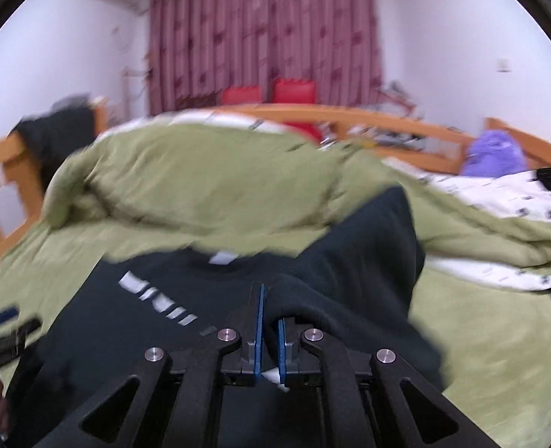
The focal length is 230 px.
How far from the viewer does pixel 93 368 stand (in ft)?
0.632

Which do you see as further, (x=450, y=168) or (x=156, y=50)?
(x=156, y=50)

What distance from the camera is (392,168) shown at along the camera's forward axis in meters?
0.540

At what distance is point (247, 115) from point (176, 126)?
0.292 metres

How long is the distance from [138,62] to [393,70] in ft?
8.871

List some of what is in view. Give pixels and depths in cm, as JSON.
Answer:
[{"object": "shirt", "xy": [144, 313], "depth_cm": 28.4}]

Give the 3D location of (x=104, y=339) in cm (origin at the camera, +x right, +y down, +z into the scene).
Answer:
(-24.3, 16.4, 23.6)

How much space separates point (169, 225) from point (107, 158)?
0.282m

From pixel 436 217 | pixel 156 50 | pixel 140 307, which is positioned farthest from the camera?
pixel 156 50

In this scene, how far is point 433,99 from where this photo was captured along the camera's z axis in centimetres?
133.9

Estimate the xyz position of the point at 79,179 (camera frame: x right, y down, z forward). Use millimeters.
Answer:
(-589, -141, 513)

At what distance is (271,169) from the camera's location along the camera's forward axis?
58.2cm

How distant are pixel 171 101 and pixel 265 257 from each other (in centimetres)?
228.6

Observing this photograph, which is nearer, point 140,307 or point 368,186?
point 140,307

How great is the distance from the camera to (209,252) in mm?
444

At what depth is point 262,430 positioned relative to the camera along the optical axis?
16.8 centimetres

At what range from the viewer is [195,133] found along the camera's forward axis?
0.621 meters

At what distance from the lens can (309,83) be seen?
5.833 feet
